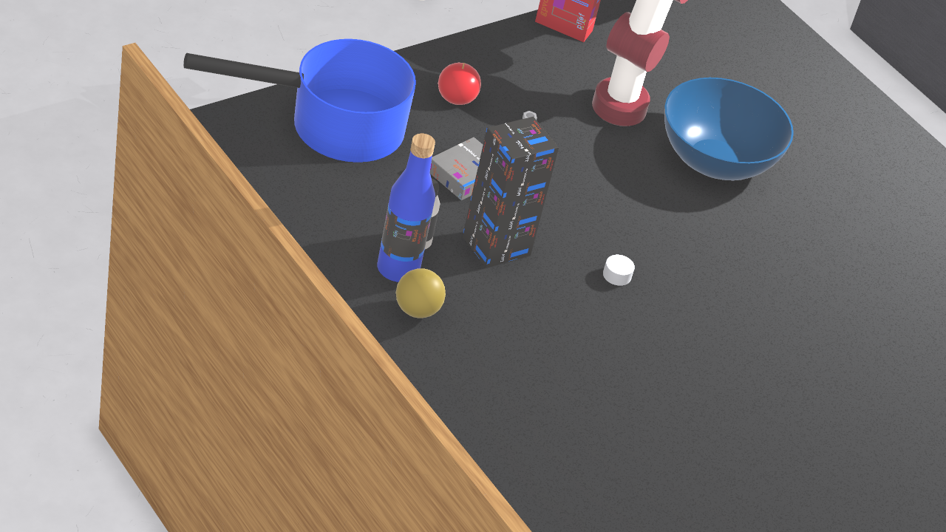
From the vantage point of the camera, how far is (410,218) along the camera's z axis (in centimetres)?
269.4

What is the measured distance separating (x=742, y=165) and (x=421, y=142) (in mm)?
567

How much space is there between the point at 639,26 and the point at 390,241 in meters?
0.553

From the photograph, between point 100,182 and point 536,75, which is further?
point 100,182

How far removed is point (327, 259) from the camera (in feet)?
9.135

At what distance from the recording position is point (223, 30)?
4186 mm

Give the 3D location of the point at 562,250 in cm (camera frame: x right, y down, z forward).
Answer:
(12.7, -2.2, 287.8)

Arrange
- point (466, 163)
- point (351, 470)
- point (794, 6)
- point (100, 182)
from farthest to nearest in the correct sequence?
point (794, 6) → point (100, 182) → point (466, 163) → point (351, 470)

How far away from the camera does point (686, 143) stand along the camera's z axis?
2975mm

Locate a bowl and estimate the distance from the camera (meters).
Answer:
(726, 128), 3.121 meters

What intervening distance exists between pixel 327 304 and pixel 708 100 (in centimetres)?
85.6

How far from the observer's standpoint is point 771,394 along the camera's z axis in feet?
8.996

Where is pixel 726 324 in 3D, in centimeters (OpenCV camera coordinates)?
(35.4, 8.2, 282.5)

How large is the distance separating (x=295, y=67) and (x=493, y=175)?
4.852ft

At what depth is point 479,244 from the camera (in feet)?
9.268

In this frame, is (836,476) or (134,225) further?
(134,225)

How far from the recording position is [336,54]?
300.0 cm

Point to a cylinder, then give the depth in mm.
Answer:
[618, 270], 2836 mm

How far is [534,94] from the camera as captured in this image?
10.247 ft
